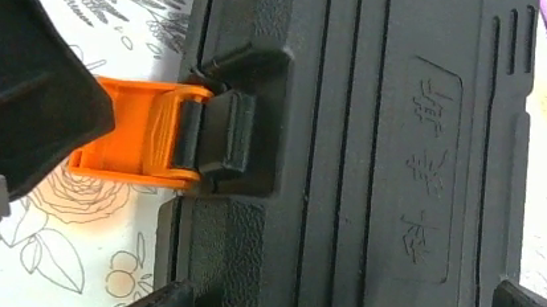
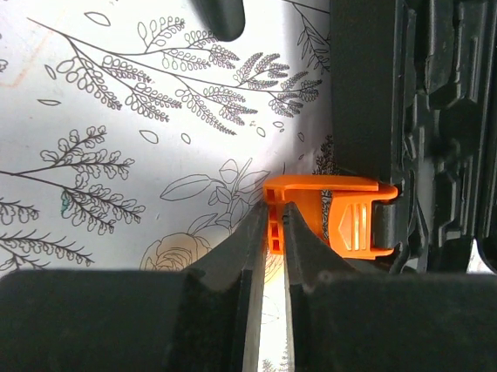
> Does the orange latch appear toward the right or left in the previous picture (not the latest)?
left
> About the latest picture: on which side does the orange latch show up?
right
